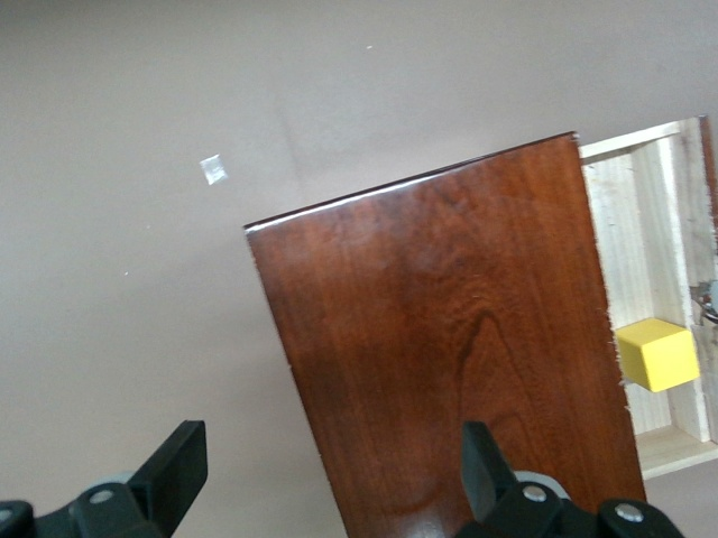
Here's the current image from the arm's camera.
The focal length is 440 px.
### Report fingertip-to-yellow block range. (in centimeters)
36.5

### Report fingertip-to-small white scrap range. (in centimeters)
42.6

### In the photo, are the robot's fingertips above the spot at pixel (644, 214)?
no

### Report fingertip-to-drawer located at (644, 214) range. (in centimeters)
39.6

